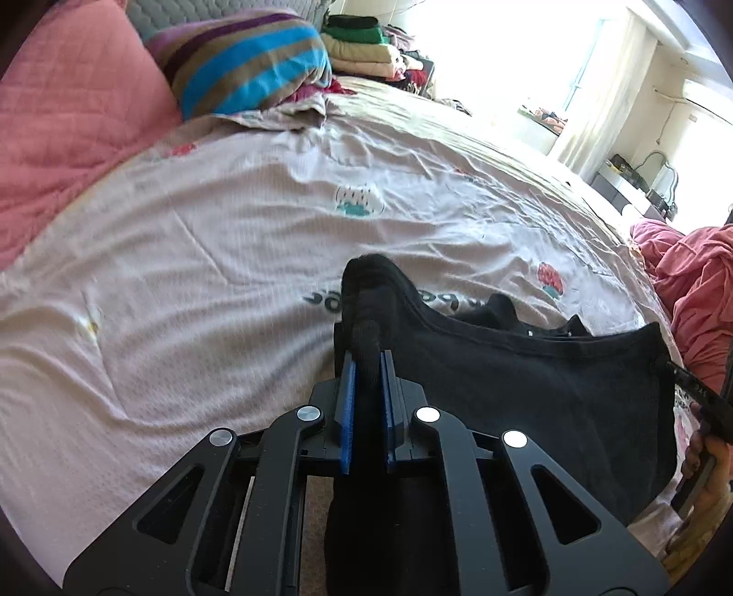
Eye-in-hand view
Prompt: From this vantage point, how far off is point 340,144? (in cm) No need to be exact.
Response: 42 cm

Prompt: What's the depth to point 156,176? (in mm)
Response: 251 mm

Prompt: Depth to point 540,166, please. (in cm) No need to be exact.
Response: 99 cm

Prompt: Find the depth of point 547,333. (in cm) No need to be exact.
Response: 25 cm

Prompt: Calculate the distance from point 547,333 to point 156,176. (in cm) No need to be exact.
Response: 48 cm

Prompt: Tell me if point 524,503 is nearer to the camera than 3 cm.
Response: no

